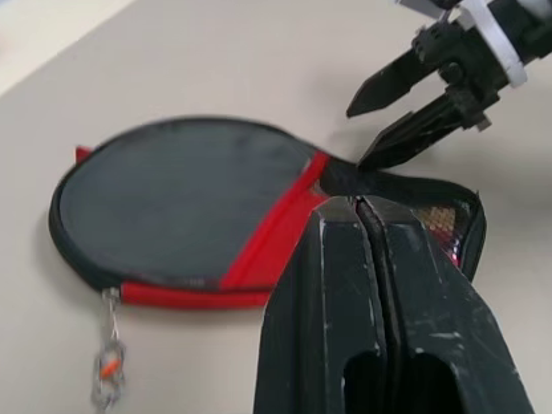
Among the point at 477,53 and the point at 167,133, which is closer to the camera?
the point at 477,53

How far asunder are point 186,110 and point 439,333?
43.1 centimetres

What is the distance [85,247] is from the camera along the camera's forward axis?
34.3 centimetres

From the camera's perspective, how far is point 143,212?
0.366m

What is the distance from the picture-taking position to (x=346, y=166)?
0.373 m

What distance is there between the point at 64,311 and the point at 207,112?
0.710ft

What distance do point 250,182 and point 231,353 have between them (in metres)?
0.137

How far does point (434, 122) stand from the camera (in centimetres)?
33.2

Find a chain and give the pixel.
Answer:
(105, 360)

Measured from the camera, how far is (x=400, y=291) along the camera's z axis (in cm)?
6.5

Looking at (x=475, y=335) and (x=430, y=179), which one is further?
(x=430, y=179)

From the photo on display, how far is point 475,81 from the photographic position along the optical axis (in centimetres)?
30.7

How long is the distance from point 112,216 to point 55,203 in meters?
0.046

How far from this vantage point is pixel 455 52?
0.306m

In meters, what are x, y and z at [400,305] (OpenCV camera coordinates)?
(0.015, 0.012, 0.064)

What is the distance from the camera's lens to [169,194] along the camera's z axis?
14.92 inches

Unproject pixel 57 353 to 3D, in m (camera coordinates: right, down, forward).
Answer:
(-0.118, 0.079, 0.295)

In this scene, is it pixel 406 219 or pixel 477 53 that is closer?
pixel 406 219
